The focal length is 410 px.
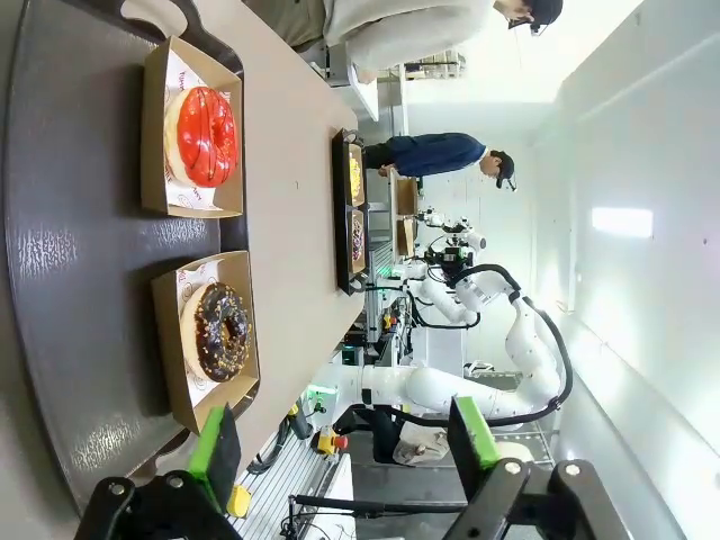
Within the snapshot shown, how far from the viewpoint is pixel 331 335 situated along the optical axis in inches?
35.51

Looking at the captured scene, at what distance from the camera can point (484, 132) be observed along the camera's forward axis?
458.4 centimetres

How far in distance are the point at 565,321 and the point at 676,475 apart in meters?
2.407

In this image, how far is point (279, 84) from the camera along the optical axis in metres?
0.612

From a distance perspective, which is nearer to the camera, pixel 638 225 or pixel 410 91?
pixel 638 225

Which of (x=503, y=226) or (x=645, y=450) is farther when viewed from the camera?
(x=503, y=226)

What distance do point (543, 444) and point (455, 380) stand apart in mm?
3919

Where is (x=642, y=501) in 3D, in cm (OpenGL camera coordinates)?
(198.1, -152.4, -197.4)

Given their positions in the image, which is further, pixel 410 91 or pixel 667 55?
pixel 410 91

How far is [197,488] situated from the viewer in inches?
3.42

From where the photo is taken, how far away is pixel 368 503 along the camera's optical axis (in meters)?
0.765

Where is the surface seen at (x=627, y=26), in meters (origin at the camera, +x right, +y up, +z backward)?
(1.917, 1.760, -1.987)

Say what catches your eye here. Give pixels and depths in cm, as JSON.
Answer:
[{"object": "chocolate donut", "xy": [219, 331], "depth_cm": 35.9}]

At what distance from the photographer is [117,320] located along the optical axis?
270 mm

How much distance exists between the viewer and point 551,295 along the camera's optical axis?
4409 millimetres

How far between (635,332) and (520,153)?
2993 mm

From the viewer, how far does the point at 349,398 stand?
3.724 feet

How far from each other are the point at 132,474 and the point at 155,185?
0.230 meters
